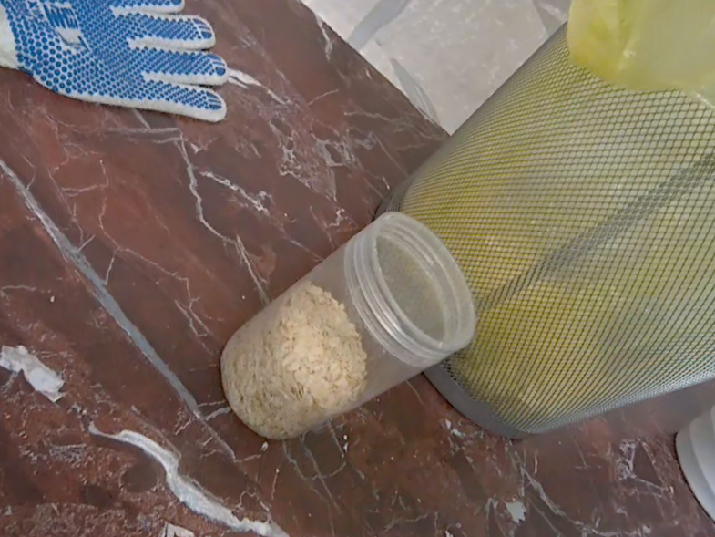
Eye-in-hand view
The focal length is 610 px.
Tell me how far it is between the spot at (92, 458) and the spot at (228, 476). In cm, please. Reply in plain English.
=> The Euclidean distance from the spot at (92, 458) to the spot at (228, 476) measures 7.1 cm.
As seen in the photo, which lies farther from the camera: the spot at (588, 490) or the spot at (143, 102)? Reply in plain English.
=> Comparing the spot at (143, 102) and the spot at (588, 490), the more distant object is the spot at (588, 490).
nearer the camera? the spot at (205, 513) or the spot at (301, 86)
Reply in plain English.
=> The nearer to the camera, of the spot at (205, 513) and the spot at (301, 86), is the spot at (205, 513).
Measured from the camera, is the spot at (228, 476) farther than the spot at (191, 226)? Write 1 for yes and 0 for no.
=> 0
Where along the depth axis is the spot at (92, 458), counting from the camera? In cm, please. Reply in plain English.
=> The camera depth at the spot at (92, 458) is 26.0 cm.
